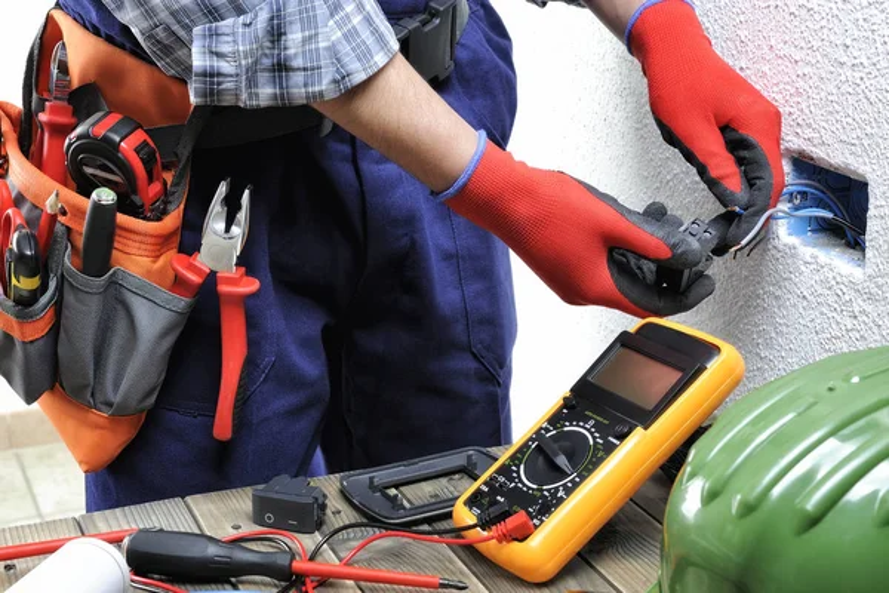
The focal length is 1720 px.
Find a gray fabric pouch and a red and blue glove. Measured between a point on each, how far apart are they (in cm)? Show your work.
Gray fabric pouch: pixel (116, 338), depth ≈ 117.7 cm
Red and blue glove: pixel (577, 236), depth ≈ 113.4 cm
Gap in the image plane ≈ 32.0 cm
Depth gap = 117.7 - 113.4 = 4.3 cm
Distance = √(gap in the image plane² + depth gap²) = √(32.0² + 4.3²) = 32.3 cm
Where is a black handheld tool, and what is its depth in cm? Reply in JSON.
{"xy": [200, 558], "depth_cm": 100.0}
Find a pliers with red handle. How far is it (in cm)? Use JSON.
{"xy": [227, 289], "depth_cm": 114.5}
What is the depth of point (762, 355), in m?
1.248
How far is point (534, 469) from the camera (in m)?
1.064
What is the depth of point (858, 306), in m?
1.149
